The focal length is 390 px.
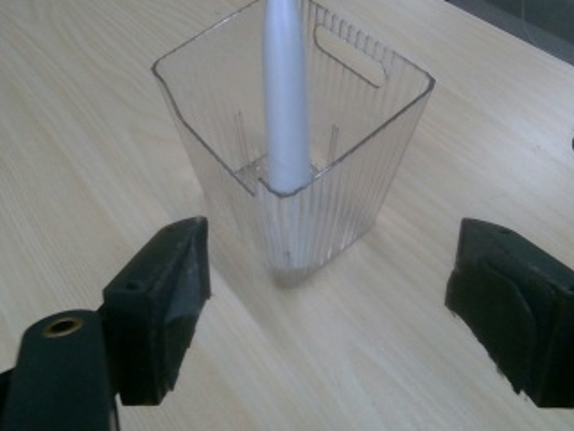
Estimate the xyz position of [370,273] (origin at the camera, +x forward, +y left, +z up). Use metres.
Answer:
(0.246, -0.053, -0.037)

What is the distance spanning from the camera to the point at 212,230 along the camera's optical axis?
10.42 inches

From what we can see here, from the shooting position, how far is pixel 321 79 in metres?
0.231

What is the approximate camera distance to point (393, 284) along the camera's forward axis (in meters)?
0.242

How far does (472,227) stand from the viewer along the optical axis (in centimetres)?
9.3

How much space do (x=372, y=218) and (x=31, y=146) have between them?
26.9cm

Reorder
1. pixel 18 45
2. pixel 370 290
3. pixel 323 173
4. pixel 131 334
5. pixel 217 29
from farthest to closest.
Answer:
pixel 18 45, pixel 370 290, pixel 217 29, pixel 323 173, pixel 131 334

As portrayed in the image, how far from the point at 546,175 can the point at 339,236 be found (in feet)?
0.586

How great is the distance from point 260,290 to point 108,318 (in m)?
0.176

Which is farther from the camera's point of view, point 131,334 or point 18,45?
point 18,45

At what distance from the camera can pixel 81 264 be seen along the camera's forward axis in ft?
0.829

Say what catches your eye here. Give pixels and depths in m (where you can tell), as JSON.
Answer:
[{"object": "container", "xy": [347, 151]}, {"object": "toothbrush handle", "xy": [287, 99], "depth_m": 0.196}]

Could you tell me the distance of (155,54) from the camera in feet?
1.215

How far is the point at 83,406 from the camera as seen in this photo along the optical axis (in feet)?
0.162

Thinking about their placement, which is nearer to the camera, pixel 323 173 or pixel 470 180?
pixel 323 173

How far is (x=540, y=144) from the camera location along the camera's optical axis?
302 mm

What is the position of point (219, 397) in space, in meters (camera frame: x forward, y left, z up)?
(0.209, 0.036, -0.097)

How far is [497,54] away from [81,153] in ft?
1.247
